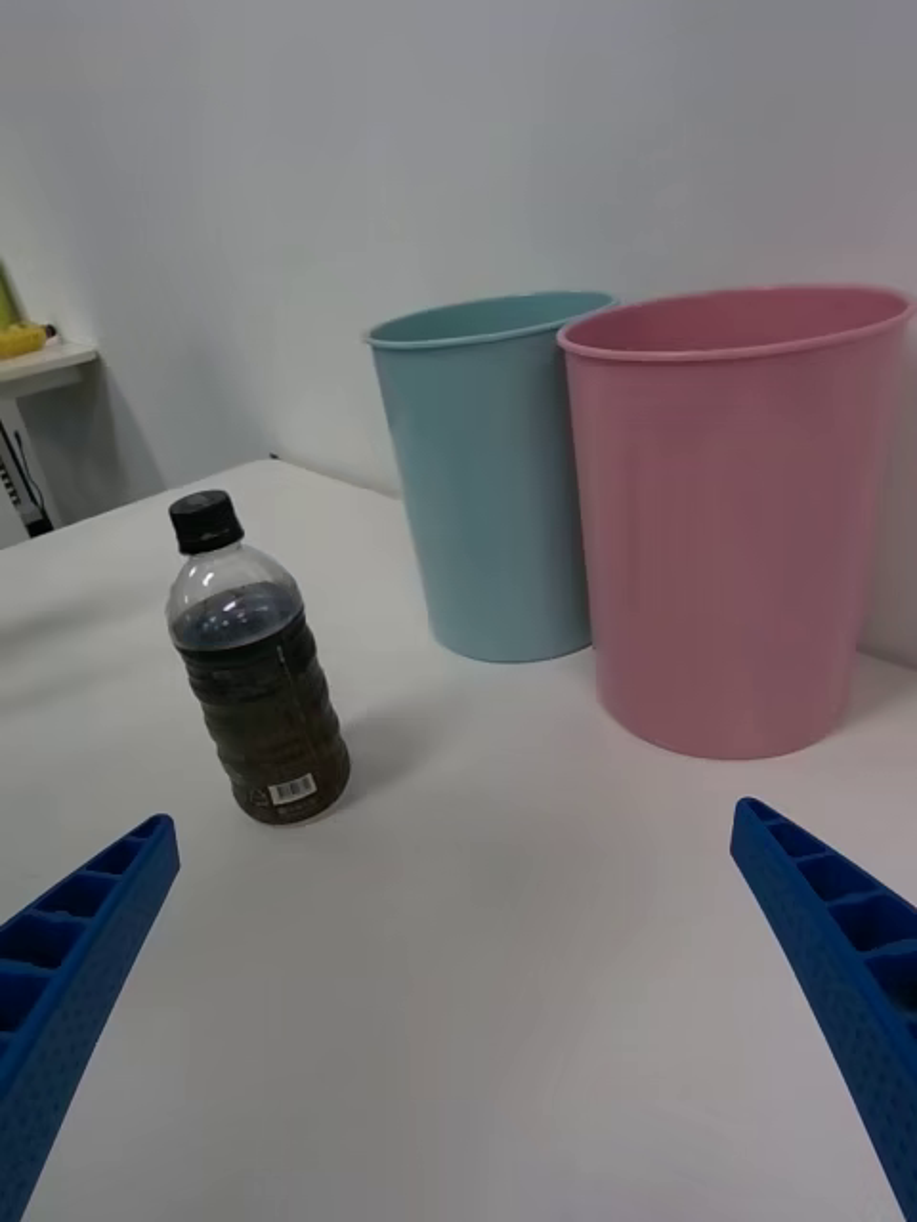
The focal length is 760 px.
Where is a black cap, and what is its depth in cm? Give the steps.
Position in the image: (211, 520)
Opposite edges: (175, 531), (233, 511)
Apparent size = sqrt((233 - 175)^2 + (531 - 511)^2) = 61 px
True size: about 2.8 cm
Distance = focal length * true size / apparent size = 760 * 2.8 / 61 = 34.9 cm
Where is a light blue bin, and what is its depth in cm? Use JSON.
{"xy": [478, 422], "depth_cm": 43.9}
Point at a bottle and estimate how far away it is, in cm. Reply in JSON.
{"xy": [243, 634], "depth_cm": 36.0}
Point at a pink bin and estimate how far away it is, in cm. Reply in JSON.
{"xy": [730, 489], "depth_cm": 33.2}
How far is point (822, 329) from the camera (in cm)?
40.4
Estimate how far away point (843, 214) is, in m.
0.392
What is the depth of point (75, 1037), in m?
0.102
